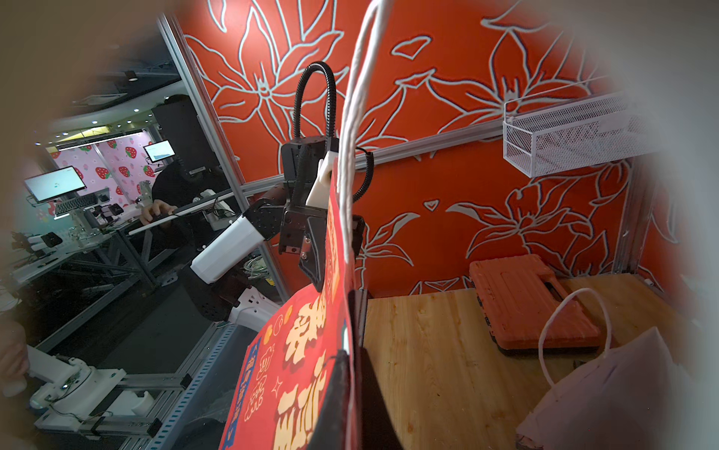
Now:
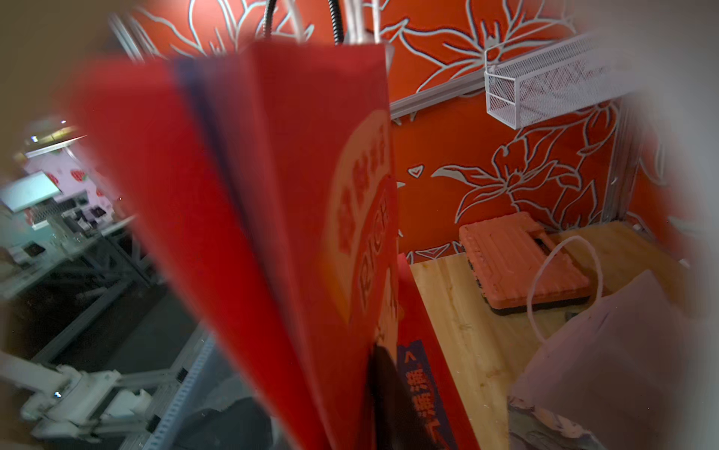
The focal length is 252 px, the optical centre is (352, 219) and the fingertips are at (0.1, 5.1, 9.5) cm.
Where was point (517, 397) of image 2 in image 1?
[526, 436]
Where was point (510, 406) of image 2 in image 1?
[519, 445]
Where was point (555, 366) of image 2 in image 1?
[562, 409]
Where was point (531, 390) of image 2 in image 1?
[539, 431]
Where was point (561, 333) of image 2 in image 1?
[570, 379]
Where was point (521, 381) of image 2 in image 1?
[529, 421]
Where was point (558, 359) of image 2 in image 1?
[565, 403]
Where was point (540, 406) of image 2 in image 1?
[548, 447]
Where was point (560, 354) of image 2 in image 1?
[568, 400]
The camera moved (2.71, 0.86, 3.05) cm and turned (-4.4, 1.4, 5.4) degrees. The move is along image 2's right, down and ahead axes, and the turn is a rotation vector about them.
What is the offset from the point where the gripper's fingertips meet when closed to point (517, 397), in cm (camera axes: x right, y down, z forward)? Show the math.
Same point in image 1: (526, 436)
Lens distortion: small, but non-square pixels can throw off triangulation
Estimated depth: about 21.9 cm
Right of the camera: about 14.5 cm
Down from the camera: about 14.5 cm
Offset = (right, down, depth) - fingertips = (14.5, 14.5, 21.9) - (0.1, 5.1, 9.5) = (14.4, 9.4, 12.4) cm
Would closing now pinch that exact spot? no
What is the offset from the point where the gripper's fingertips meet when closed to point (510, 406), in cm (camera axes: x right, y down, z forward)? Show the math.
Same point in image 1: (519, 445)
Lens distortion: small, but non-square pixels can throw off triangulation
Estimated depth: about 22.7 cm
Right of the camera: about 14.4 cm
Down from the camera: about 15.8 cm
Offset = (right, down, depth) - fingertips = (14.4, 15.8, 22.7) - (0.1, 5.1, 9.5) = (14.3, 10.7, 13.2) cm
Would closing now pinch that exact spot? no
